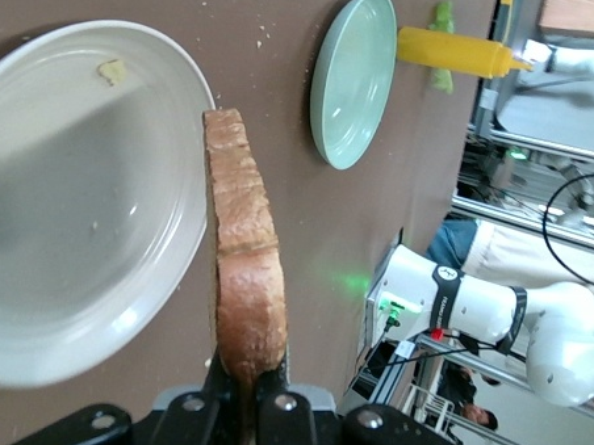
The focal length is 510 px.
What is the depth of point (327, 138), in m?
0.564
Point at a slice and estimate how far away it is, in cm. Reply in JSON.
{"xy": [243, 259], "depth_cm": 13.6}
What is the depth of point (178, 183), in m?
0.348
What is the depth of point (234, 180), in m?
0.160
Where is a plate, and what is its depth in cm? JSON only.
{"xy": [55, 192], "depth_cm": 26.2}
